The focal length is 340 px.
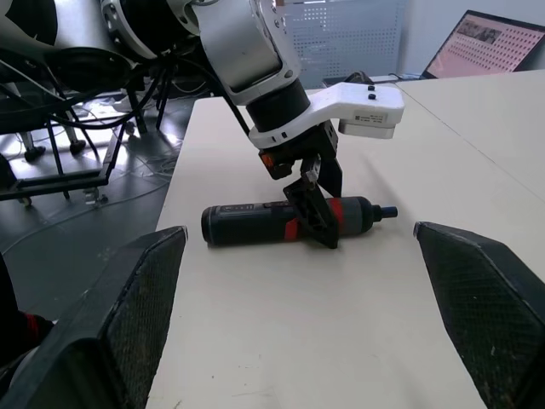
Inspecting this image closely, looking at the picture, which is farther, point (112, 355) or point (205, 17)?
point (205, 17)

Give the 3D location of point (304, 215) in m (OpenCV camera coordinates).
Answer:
(0.030, 0.010, 0.287)

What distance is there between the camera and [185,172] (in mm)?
423

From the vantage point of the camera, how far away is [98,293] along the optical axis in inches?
2.51

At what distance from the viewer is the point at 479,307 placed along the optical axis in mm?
72

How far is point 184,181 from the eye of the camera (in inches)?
16.02

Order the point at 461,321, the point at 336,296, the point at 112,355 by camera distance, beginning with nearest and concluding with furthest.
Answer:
the point at 112,355
the point at 461,321
the point at 336,296

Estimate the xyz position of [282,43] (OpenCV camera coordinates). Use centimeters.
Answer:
(0.9, -11.4, 23.9)

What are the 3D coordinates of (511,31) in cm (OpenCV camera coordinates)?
(61.0, -43.4, 84.2)

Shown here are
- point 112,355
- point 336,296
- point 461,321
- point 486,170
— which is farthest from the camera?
point 486,170

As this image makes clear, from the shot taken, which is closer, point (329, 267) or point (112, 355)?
point (112, 355)

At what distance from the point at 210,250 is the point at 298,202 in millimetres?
91

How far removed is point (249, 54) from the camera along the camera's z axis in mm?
231

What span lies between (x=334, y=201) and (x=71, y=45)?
9.78 inches

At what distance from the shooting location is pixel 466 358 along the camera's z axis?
0.251 ft

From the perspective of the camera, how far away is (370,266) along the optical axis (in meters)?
0.274

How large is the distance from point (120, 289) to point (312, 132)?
0.227 meters

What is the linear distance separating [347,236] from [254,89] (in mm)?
151

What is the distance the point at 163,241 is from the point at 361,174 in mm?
335

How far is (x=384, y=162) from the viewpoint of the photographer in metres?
0.411

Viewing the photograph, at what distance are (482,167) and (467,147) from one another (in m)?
0.049

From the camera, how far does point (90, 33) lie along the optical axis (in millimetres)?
264

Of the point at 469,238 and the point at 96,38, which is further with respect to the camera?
the point at 96,38
